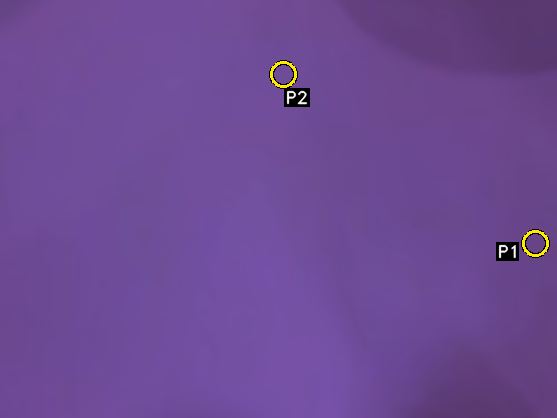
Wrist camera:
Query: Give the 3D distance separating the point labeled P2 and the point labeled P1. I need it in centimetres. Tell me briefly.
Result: My estimate is 10.3cm.
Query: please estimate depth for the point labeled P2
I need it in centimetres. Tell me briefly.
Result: Maybe 27.8cm.
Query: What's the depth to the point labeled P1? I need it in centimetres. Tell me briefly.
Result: 24.2cm from the camera.
